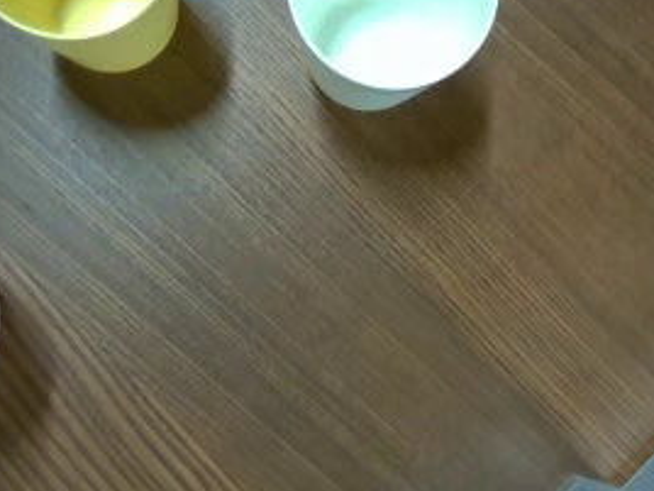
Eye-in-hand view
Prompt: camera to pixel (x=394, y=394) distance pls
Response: around 357 mm

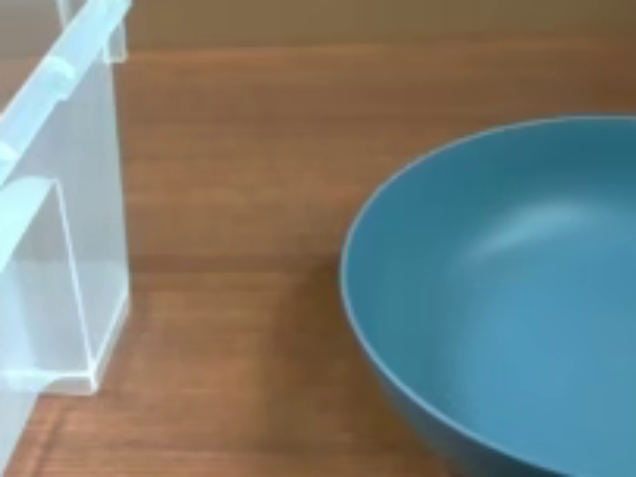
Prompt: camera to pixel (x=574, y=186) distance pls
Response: around 429 mm

